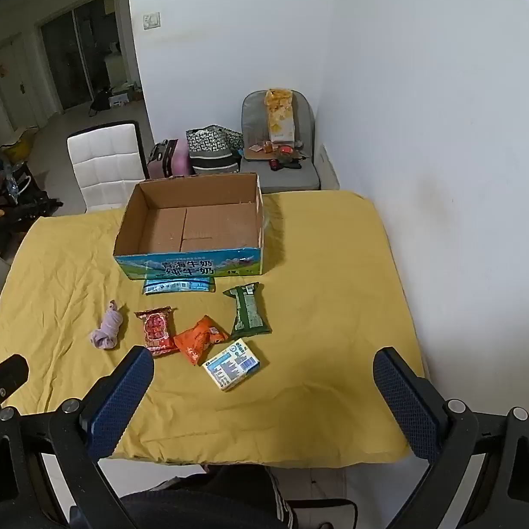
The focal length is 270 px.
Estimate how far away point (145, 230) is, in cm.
68.9
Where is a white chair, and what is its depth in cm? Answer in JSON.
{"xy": [103, 165], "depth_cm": 100.2}
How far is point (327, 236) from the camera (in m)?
0.671
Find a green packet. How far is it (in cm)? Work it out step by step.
Location: (248, 312)
Opposite edges: (242, 285), (251, 336)
Size in the image = sqrt((251 - 242)^2 + (336 - 285)^2) = 52 px
True size ≈ 10.7 cm
Depth = focal length * true size / size in the image = 270 * 10.7 / 52 = 55.6 cm
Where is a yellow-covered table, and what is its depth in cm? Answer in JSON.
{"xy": [329, 325], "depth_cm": 54.9}
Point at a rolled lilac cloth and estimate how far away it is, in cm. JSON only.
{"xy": [108, 331], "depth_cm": 50.2}
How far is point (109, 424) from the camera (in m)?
0.069
